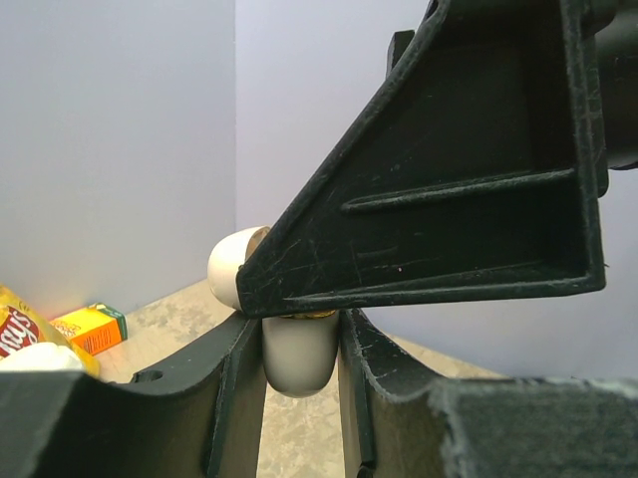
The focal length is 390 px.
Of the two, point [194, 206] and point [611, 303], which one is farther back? Point [194, 206] sits farther back.
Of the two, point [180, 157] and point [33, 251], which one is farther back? Point [180, 157] sits farther back.
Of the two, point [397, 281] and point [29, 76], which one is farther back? Point [29, 76] sits farther back.
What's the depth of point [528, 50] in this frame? Approximately 3.1 inches.
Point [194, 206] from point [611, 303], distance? Roughly 29.9 inches.
